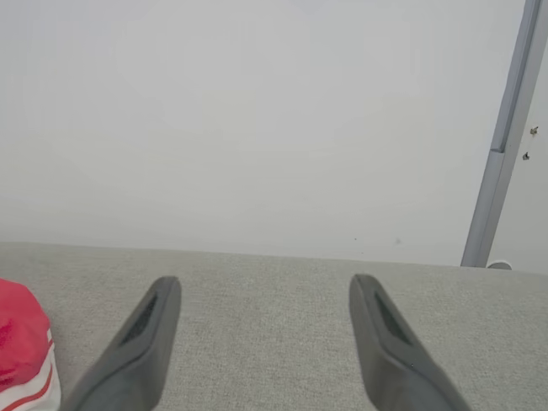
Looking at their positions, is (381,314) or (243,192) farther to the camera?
(243,192)

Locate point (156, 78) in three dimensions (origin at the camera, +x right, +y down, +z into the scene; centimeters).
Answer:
(-15.9, -17.2, 56.7)

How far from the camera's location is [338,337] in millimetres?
347

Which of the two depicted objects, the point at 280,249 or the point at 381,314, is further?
the point at 280,249

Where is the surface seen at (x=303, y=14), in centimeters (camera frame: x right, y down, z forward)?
(3.7, -24.0, 53.7)

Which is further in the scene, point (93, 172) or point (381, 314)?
point (93, 172)

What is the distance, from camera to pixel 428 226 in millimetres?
643

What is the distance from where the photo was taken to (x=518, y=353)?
34.6cm

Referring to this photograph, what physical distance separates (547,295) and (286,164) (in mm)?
349

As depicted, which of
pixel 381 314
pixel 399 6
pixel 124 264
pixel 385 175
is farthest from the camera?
pixel 385 175

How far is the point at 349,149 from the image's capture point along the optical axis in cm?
60.2

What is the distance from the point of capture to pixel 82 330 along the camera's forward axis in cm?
34.1

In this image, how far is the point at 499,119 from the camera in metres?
0.620

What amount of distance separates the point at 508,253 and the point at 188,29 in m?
0.617

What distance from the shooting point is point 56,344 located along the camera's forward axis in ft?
1.065

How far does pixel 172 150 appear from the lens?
605 millimetres

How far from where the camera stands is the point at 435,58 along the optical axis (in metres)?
0.554

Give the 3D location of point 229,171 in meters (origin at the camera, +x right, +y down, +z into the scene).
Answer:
(-0.066, -0.049, 0.617)

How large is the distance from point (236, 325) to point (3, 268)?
0.281 meters

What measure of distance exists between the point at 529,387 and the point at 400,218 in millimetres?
349

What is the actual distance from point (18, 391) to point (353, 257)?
1.675 ft

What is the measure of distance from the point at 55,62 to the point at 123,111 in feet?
0.354

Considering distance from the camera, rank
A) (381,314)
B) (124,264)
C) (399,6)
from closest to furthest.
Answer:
(381,314), (124,264), (399,6)
